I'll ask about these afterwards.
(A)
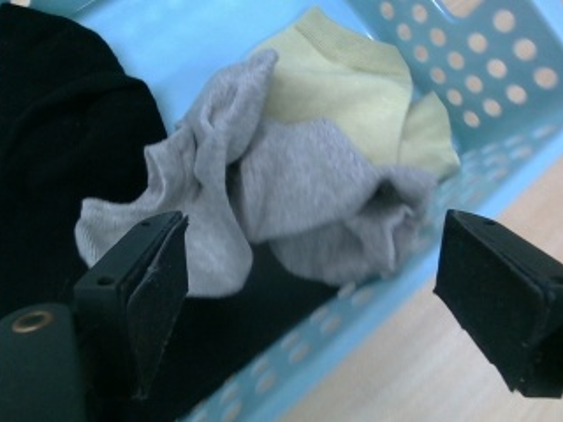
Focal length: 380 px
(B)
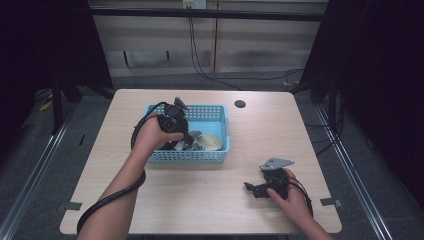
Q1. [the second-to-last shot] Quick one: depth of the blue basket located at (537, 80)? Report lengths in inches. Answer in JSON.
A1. {"estimate_in": 6.5}

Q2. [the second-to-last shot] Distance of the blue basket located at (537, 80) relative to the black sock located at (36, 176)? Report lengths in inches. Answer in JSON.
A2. {"estimate_in": 8.9}

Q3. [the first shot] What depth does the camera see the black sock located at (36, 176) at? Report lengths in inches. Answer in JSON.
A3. {"estimate_in": 6.7}

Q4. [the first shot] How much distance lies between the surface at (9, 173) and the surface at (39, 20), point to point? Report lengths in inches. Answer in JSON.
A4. {"estimate_in": 2.9}

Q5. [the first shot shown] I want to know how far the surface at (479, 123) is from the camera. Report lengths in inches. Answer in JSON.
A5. {"estimate_in": 8.1}

